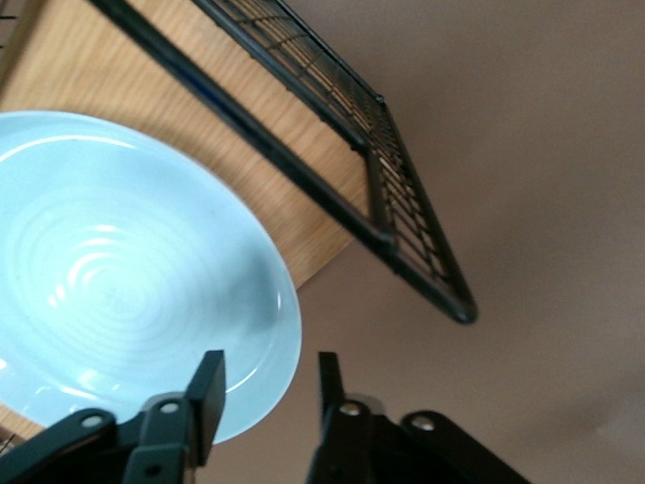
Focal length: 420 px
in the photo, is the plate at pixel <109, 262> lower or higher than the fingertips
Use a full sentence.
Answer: The plate at pixel <109, 262> is higher in the photo.
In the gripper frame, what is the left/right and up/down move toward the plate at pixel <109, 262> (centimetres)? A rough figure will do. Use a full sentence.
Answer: The alignment correction needed for the plate at pixel <109, 262> in the gripper's frame is 8 centimetres left and 4 centimetres up.
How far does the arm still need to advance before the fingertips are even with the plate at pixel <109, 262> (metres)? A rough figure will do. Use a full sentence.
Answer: In the pointing direction, the distance still to close between the jaws and the plate at pixel <109, 262> is 0.04 metres.
